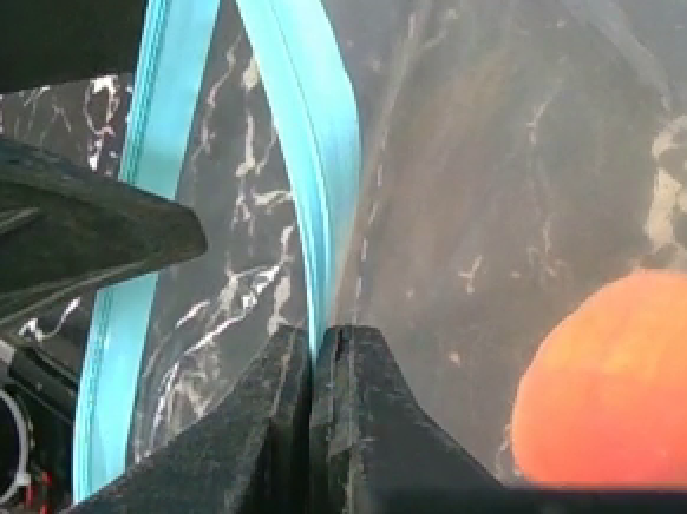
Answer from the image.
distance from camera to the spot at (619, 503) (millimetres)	34
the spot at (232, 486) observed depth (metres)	0.089
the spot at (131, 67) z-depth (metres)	0.291
